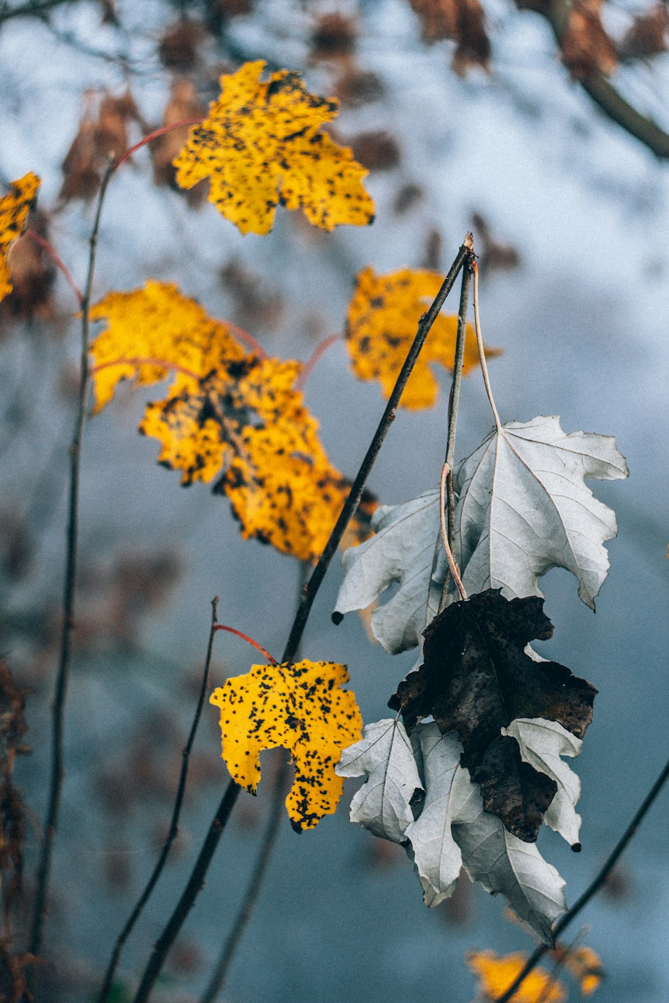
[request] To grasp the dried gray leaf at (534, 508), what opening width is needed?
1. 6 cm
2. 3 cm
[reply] 1. 6 cm
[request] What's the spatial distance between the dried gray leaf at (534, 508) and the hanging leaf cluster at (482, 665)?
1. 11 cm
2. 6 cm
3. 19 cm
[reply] 2. 6 cm
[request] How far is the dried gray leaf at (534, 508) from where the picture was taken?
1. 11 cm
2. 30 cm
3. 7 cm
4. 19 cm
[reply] 2. 30 cm
